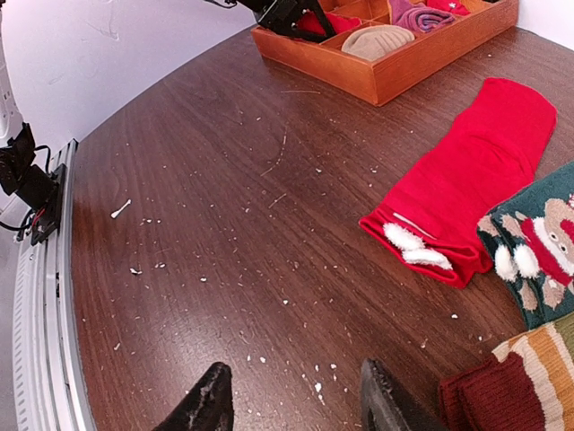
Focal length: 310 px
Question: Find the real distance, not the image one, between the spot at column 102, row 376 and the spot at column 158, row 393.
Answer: 6.7 cm.

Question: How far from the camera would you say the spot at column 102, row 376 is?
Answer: 19.9 cm.

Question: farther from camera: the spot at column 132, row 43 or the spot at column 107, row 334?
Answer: The spot at column 132, row 43.

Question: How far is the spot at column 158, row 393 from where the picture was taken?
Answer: 18.0 cm.

